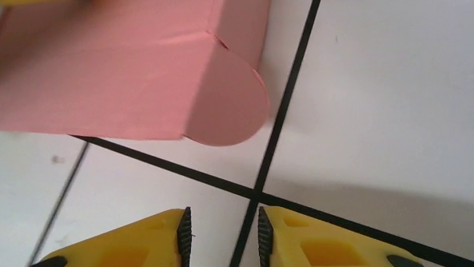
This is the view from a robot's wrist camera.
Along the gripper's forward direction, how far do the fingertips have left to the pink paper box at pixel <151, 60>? Roughly 4.1 centimetres.
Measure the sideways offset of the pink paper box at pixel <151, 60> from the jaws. 2.6 centimetres to the left to line up with the pink paper box at pixel <151, 60>.
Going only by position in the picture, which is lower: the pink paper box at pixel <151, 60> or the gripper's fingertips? In the picture, the gripper's fingertips appear lower than the pink paper box at pixel <151, 60>.
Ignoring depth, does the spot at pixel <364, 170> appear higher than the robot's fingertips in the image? Yes.
